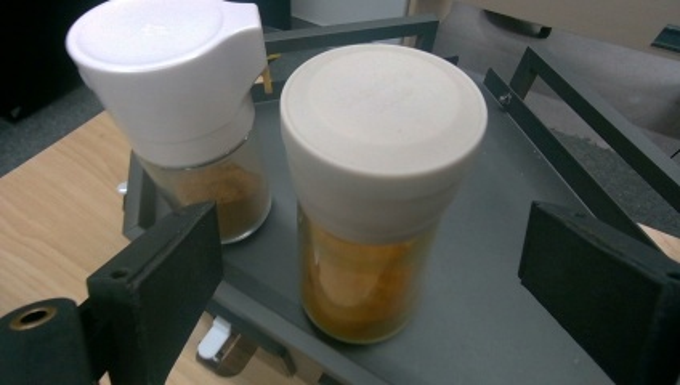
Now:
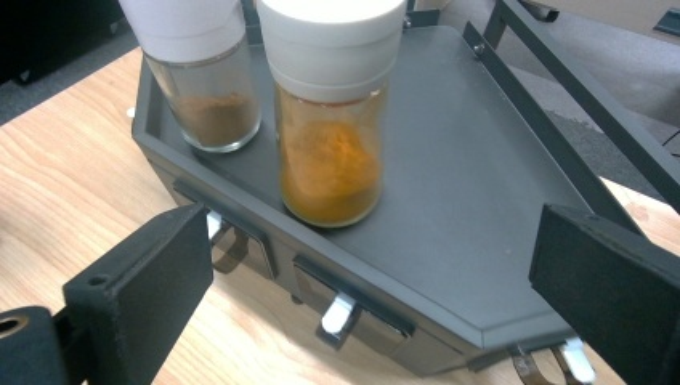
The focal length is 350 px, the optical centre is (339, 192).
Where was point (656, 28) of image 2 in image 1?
[653, 44]
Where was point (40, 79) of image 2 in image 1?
[31, 115]
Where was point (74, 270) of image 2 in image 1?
hidden
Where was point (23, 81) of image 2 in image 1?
[13, 117]
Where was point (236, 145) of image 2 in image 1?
[245, 235]
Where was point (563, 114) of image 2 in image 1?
[564, 131]
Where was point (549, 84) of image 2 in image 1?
[547, 100]
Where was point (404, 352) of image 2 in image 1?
out of view
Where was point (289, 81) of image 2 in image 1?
[328, 222]
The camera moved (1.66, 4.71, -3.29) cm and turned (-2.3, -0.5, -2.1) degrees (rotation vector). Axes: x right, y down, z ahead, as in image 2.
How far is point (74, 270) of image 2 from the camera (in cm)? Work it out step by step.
Match in image 1: hidden, so can't triangulate
Depth by eye ≈ 31.6 cm
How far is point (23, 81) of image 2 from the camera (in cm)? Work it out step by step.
Match in image 1: (13, 117)
Lens distortion: small
Corrected for the turn = (13, 117) rotated by (2.3, 0.5, 2.1) degrees = (19, 91)
Shift in y = 91 - 81 = 10 px
Pixels from centre = 91 - 192 = -101 px
Depth = (focal length · move down - pixels from centre · move ahead) / shift = (350 · 4.71 - (-101) · (-3.29)) / 10 = (1648.5 - 332.29) / 10 = 1316.21 / 10 = 131.6 cm
